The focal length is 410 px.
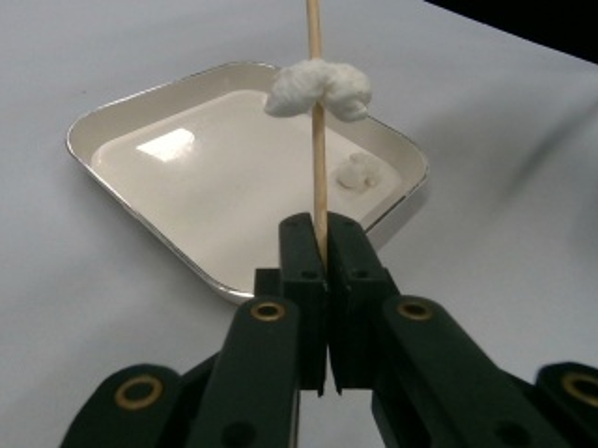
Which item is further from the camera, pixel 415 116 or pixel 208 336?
pixel 415 116

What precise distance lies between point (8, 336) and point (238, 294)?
0.273 ft

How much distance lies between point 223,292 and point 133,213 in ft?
0.174

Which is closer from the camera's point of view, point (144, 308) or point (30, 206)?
point (144, 308)

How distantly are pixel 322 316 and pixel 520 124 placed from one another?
12.07 inches

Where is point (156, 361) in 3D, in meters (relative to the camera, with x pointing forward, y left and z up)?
(0.142, 0.051, -0.049)

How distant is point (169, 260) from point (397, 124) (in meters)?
0.191

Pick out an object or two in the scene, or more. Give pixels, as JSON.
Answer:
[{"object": "thin wooden skewer", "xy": [320, 161]}, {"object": "white marshmallow", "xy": [318, 88]}]

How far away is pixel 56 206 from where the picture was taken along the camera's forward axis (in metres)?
0.182

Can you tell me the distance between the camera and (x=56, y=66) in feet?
0.875

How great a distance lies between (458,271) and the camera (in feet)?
0.657

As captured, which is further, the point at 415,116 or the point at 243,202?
the point at 415,116

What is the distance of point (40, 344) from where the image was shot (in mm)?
138

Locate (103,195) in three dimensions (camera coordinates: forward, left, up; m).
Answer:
(0.193, 0.096, 0.014)

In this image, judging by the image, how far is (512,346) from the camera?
17.6 cm

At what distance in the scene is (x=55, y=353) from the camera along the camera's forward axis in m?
0.137

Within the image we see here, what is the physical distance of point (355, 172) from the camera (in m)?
0.220

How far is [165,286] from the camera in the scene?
0.164m
